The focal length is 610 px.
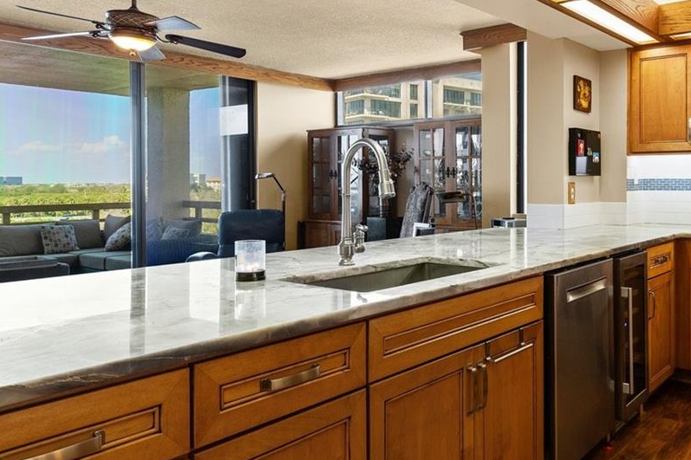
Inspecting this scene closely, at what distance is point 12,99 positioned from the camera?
5924 millimetres

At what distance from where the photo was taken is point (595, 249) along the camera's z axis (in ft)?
8.79

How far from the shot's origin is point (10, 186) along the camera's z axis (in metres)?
5.97

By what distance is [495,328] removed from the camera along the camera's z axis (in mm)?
2075

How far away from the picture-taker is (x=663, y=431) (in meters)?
2.96

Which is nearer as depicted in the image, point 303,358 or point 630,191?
point 303,358

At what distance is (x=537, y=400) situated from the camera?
2.31 meters

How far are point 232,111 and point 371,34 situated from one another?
2.46 meters

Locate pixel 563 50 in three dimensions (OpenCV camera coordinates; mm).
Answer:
(1439, -1189, 3789)

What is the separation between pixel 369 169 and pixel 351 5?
1.34 m

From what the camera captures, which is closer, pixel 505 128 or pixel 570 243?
pixel 570 243

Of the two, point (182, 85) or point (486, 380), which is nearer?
point (486, 380)

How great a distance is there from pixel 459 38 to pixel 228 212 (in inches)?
111

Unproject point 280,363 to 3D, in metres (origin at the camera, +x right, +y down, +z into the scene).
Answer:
(-0.13, 0.30, 1.46)

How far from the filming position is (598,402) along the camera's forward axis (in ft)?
8.76

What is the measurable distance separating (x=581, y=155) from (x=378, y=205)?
312 cm

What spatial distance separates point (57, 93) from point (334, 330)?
17.8 feet

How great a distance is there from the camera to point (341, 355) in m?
1.59

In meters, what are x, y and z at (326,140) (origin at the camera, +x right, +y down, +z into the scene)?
(-0.17, -1.07, 7.43)

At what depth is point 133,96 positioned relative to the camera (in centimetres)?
653

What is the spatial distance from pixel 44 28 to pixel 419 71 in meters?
3.45

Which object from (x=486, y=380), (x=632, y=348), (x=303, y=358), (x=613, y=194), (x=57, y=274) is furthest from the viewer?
(x=57, y=274)

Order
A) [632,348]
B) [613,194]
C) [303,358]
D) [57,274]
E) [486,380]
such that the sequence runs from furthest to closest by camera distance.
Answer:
[57,274], [613,194], [632,348], [486,380], [303,358]
